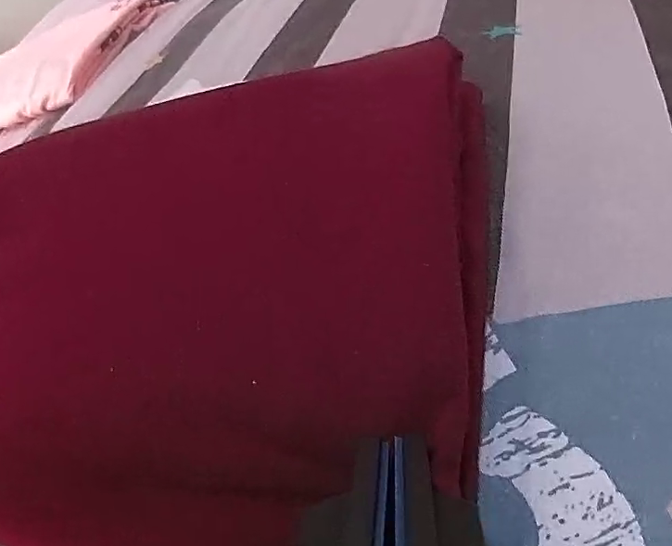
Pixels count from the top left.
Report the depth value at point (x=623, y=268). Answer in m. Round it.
roughly 0.14 m
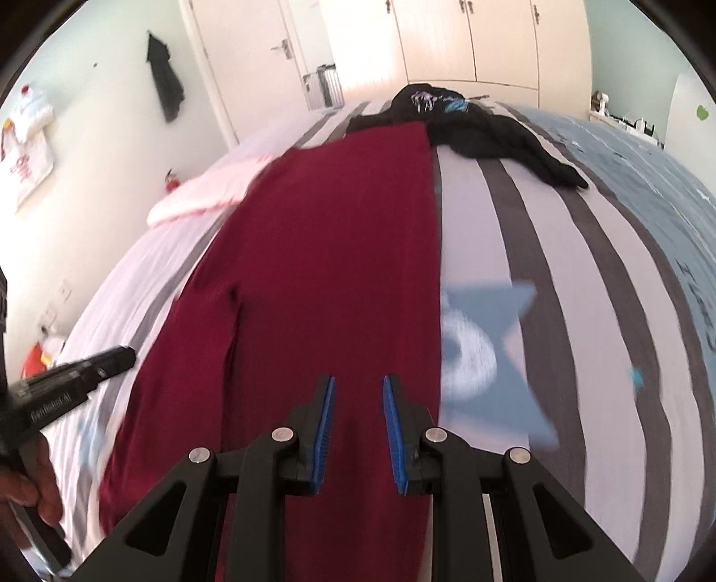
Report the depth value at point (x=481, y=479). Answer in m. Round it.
roughly 0.06 m
